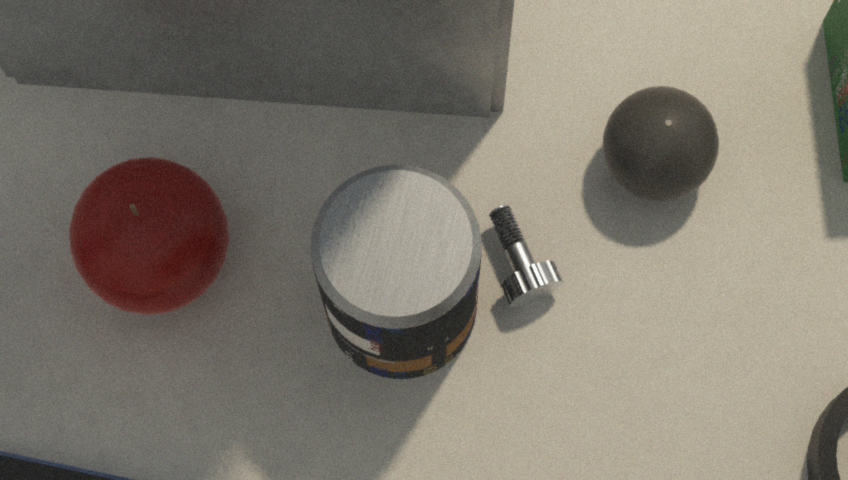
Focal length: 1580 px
depth of the bolt seen at (523, 263) 30.3 in
If I'm looking through this camera, how far away is the ball seen at (660, 143)? 29.5 in
Tell me how much more distant the surface at (162, 87) is than the can seen at (398, 269). 5.3 in
Guess how far the surface at (408, 21) is from the lens. 28.0 in
So how far away from us is the surface at (313, 290) in this picture? 31.0 in
